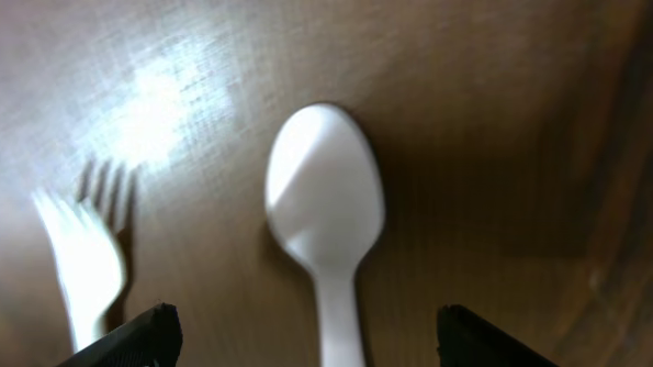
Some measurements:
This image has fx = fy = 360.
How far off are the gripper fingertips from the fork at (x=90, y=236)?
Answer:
0.090m
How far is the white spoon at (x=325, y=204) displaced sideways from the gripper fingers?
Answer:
0.008m to the right
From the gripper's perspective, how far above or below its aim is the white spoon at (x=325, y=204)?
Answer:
0.020m up
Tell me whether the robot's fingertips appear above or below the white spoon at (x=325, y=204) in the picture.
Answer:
below
